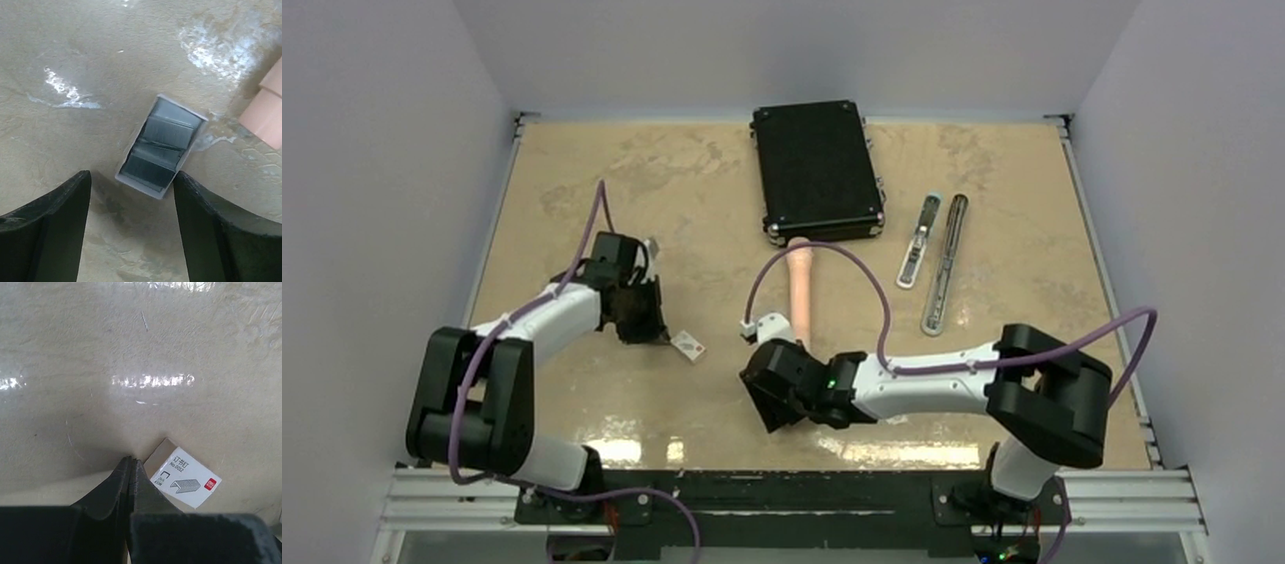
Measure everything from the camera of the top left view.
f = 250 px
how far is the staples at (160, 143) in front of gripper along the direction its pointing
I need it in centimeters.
1.3 cm in the pointing direction.
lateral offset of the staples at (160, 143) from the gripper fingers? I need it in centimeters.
From here, 1.7 cm right.
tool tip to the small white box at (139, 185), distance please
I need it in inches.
0.4 in away.
